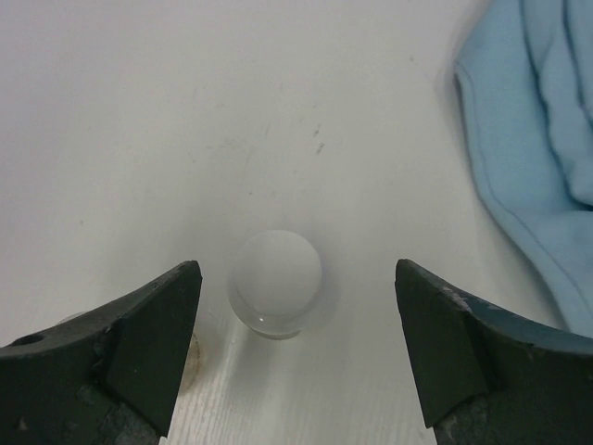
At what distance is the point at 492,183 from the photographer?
262 millimetres

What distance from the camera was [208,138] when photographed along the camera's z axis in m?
0.275

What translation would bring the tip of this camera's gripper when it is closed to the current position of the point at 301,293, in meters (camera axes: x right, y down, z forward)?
(0.002, 0.011, 0.002)

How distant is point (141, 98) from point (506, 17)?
1.020 feet

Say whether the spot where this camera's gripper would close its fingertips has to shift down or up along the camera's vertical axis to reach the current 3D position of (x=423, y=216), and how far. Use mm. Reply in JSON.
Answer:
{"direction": "up", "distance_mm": 23}

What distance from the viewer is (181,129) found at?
278mm

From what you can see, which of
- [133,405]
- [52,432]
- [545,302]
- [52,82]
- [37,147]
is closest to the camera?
[52,432]

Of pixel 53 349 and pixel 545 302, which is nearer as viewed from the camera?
pixel 53 349

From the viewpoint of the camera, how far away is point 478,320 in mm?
85

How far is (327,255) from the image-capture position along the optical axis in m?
0.247

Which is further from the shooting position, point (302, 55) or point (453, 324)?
point (302, 55)

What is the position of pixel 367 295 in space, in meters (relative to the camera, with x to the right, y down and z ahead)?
(0.043, 0.048, 0.238)

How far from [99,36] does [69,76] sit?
0.152ft

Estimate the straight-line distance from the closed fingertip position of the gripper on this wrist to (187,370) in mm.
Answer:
100

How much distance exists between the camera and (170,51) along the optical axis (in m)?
0.304

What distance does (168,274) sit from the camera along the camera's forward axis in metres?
0.126

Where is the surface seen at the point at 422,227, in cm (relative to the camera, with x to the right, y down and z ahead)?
(8.6, 0.4, 25.6)

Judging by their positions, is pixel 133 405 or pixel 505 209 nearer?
pixel 133 405

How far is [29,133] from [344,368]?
0.287 metres

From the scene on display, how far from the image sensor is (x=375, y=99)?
0.293 m

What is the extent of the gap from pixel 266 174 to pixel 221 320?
0.107 meters

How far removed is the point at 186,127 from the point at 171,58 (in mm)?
71

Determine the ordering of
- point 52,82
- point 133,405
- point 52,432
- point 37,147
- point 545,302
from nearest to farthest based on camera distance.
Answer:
1. point 52,432
2. point 133,405
3. point 545,302
4. point 37,147
5. point 52,82

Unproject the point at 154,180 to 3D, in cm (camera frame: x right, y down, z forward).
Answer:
(-10.7, -3.0, 26.2)

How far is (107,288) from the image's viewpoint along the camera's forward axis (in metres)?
0.234

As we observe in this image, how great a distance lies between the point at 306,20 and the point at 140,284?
0.260 metres

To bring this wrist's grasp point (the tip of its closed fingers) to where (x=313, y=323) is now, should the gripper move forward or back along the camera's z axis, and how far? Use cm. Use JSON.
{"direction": "forward", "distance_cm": 8.2}
